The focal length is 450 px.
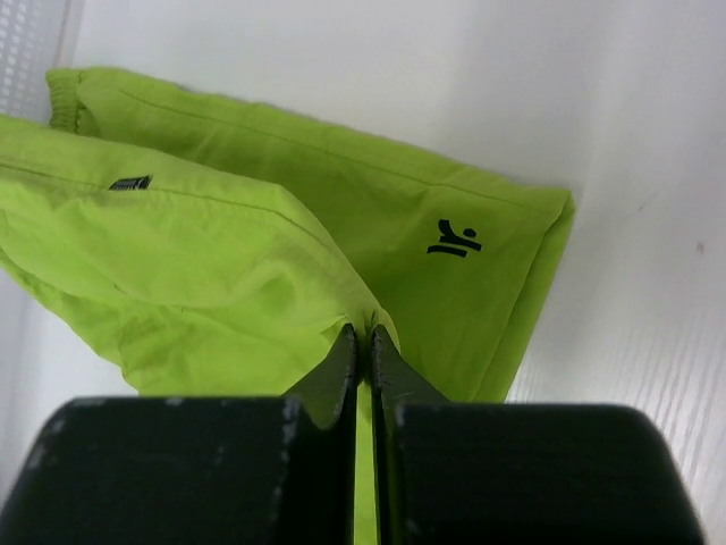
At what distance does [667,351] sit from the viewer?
24.3 cm

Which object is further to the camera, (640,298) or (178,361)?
(178,361)

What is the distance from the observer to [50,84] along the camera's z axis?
455mm

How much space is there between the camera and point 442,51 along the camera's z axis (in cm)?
29.9

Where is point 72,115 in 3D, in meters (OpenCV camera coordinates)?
(-0.297, -0.151, 0.443)

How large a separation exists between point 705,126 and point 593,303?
113 mm

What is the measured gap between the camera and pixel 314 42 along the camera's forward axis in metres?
0.343

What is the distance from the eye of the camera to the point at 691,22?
0.239 metres

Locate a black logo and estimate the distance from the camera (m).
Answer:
[454,239], 0.288 m

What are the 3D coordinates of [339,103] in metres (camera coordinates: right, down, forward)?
(-0.018, -0.122, 0.334)

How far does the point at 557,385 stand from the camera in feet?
0.876

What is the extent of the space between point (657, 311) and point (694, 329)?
0.020 m

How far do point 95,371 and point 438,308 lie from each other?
38.5 centimetres

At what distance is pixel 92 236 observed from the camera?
0.284 m

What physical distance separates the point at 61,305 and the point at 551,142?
1.325 ft

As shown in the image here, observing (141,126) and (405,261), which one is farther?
(141,126)

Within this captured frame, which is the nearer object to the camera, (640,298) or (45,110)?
(640,298)

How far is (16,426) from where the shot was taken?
0.527 meters
